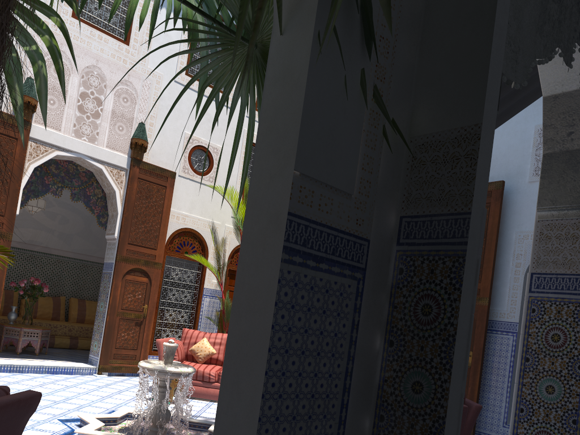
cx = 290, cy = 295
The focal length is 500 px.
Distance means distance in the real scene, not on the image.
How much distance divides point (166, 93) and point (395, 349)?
551cm

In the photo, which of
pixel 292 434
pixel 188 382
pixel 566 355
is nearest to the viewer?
pixel 292 434

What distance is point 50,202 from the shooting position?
735cm

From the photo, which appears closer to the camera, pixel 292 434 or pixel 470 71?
pixel 292 434

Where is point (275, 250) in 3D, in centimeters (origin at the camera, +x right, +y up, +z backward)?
(-3, 10, -106)

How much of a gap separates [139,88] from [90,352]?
3.12 m

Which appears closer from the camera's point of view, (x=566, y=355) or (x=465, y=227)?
(x=465, y=227)

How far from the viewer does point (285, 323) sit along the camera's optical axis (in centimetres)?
127

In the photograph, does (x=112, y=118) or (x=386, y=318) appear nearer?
(x=386, y=318)

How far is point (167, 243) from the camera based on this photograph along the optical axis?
6141 millimetres

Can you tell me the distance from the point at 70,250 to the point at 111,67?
307 centimetres

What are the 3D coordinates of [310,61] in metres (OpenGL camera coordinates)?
(0.05, 0.60, -1.26)

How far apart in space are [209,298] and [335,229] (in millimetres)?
5374

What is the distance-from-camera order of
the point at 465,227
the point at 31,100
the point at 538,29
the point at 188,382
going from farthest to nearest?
the point at 31,100 → the point at 188,382 → the point at 538,29 → the point at 465,227

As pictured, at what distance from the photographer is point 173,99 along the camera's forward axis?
6089 millimetres

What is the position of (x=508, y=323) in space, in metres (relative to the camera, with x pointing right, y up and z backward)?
(2.04, -0.26, -4.63)

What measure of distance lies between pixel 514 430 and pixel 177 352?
11.6ft

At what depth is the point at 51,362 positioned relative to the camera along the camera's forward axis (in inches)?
217

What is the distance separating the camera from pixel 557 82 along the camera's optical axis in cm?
221

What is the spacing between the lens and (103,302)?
5.75 metres

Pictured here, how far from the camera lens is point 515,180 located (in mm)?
4777

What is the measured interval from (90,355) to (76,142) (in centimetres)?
239

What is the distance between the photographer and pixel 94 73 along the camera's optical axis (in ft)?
17.8
